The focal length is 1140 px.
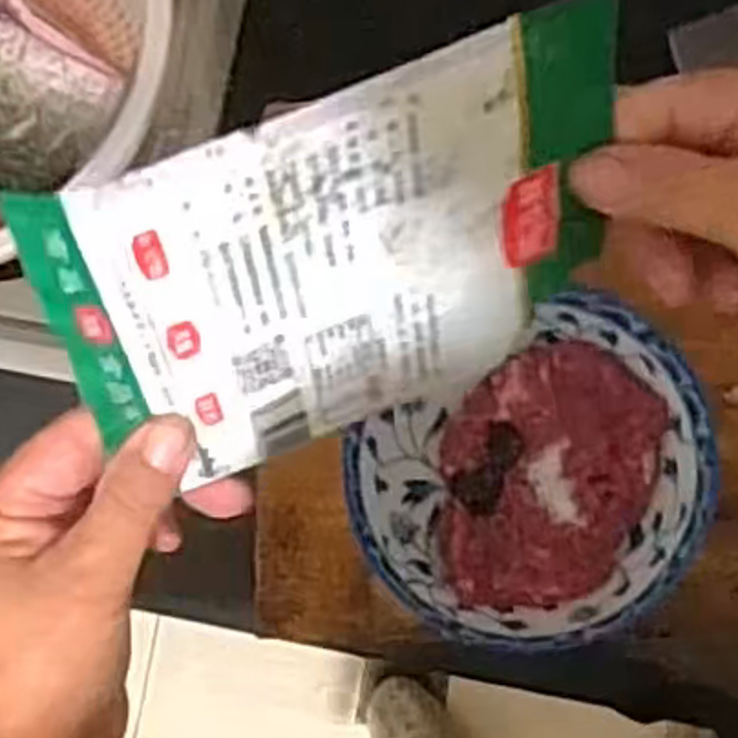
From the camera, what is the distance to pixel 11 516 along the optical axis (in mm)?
330

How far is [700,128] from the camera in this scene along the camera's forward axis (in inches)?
13.08

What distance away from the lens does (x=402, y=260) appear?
0.33 metres

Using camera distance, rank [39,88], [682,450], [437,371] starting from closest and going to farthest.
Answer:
[437,371] < [682,450] < [39,88]

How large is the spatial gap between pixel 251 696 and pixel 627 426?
0.88 m

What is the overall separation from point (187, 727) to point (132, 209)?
1088mm

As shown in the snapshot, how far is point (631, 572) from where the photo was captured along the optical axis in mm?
484

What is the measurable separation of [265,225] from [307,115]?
0.03 m

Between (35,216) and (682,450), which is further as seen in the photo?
(682,450)

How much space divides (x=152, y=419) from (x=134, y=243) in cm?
6.5

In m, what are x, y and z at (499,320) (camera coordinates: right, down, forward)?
(0.042, -0.015, 0.369)

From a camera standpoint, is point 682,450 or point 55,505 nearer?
point 55,505

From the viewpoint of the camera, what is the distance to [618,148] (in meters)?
0.34

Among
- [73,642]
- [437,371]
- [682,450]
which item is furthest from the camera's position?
[682,450]

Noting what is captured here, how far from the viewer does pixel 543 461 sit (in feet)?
1.62

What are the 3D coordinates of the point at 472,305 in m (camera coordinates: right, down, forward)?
(0.032, -0.019, 0.356)

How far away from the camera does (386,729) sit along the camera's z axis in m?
1.22

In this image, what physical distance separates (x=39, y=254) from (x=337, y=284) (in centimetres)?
8.2

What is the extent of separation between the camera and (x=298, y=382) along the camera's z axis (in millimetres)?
345

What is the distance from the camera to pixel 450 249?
337 mm

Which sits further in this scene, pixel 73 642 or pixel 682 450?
pixel 682 450

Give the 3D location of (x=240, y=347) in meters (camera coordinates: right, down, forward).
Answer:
(-0.037, -0.006, 0.324)

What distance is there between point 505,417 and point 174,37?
0.27 meters
